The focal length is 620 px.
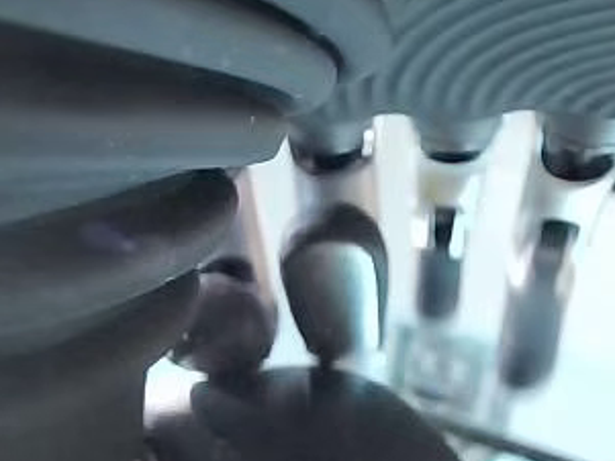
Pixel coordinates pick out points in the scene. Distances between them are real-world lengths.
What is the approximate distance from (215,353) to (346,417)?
0.093 ft

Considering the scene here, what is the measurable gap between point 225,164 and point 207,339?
0.053 metres

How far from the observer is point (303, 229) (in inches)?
4.94

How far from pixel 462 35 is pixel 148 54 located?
3.9cm

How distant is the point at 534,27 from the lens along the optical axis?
7.6cm

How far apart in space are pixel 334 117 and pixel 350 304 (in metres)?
0.041

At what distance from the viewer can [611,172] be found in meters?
0.121

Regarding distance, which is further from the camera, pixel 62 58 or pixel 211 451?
pixel 211 451

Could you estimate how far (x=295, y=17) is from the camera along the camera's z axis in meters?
0.063

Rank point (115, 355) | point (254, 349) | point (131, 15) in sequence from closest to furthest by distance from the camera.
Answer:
point (131, 15) → point (115, 355) → point (254, 349)

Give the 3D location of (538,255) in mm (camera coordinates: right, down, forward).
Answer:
(54, 6, 142)

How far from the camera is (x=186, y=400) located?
0.104 m

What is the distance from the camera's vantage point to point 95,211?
64mm

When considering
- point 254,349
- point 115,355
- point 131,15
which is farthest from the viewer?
point 254,349

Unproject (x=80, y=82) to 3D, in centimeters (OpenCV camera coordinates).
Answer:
(-1.8, -1.1, 5.4)

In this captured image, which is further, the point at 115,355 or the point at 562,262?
the point at 562,262

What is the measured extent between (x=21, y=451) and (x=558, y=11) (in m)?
0.080

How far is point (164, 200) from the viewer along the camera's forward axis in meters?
0.071

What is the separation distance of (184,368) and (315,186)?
0.145ft

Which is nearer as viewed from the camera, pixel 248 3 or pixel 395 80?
pixel 248 3

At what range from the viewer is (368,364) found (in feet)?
0.436

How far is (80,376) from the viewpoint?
7.0 centimetres

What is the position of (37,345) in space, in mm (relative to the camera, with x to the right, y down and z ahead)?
(-29, 13, 67)
